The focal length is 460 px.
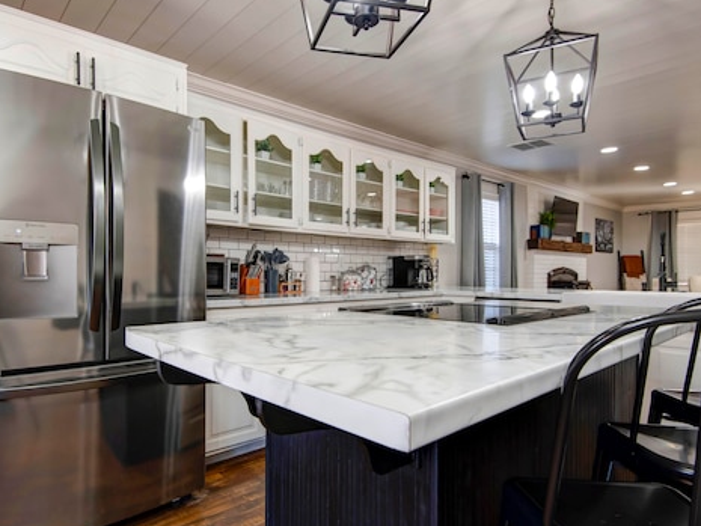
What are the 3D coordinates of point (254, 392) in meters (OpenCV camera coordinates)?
(-0.14, 0.19, 0.66)

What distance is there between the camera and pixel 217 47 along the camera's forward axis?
2688 mm

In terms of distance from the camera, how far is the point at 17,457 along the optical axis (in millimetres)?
1591

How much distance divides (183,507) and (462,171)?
4604 millimetres

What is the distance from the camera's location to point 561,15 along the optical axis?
8.36ft

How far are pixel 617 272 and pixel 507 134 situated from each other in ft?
21.1

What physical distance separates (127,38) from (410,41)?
5.22 feet

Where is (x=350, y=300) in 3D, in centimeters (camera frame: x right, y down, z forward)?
(-1, 28, 342)

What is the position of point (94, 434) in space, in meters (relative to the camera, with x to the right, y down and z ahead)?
(-1.06, 0.71, 1.78)

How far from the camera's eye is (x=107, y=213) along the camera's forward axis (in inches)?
71.6

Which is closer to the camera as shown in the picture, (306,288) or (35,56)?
(35,56)

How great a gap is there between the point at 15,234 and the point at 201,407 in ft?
3.61

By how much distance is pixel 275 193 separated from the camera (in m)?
3.35

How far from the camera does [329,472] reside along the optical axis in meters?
1.06

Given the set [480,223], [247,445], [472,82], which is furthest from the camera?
[480,223]

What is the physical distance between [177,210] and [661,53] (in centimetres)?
298

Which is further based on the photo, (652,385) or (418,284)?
(418,284)

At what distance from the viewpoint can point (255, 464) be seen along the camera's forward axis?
2.57 m

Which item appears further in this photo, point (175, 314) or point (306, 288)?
point (306, 288)

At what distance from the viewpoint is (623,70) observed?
328 cm

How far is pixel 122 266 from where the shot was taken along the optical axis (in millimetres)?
1842

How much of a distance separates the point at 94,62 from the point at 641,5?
104 inches

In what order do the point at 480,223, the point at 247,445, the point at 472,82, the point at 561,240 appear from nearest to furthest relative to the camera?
1. the point at 247,445
2. the point at 472,82
3. the point at 480,223
4. the point at 561,240
